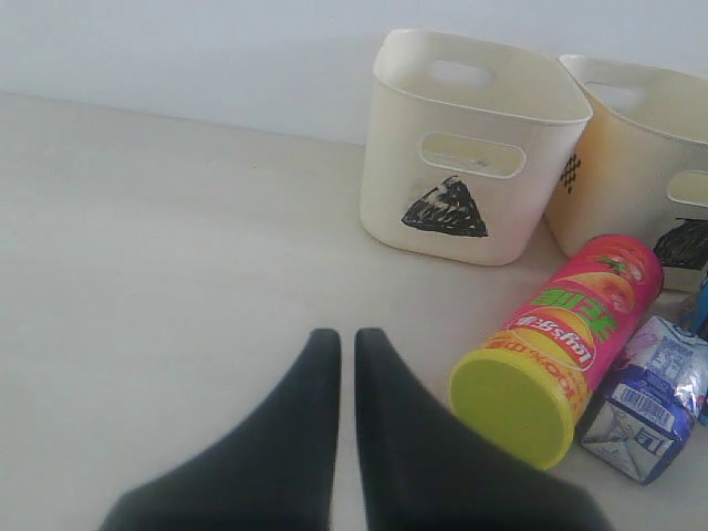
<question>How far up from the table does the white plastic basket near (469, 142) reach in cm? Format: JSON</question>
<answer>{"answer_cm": 14}</answer>
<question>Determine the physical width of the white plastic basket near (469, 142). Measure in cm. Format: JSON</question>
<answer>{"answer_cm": 15}</answer>
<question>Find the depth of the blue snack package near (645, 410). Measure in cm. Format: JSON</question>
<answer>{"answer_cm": 31}</answer>
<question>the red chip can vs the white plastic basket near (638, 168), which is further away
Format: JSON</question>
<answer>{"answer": "white plastic basket"}</answer>
